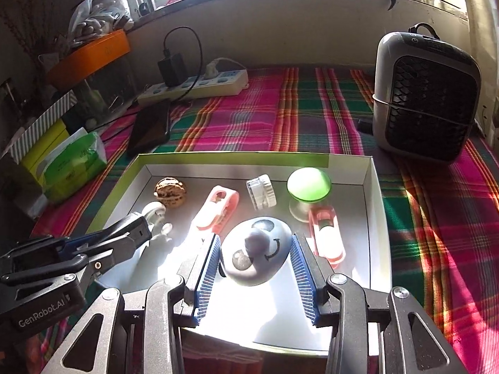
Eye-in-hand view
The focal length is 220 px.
Please say which way the small grey fan heater must be moved horizontally for it to be centred in this photo. left
Is the pink clip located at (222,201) too wide for the jaws at an opening of 1 centimetre? Yes.
If the robot picked up the small grey fan heater and carried it over to the pink clip, would it move up or down in the image? down
From the camera's view, does the small grey fan heater sit to the right or to the left of the pink clip? right
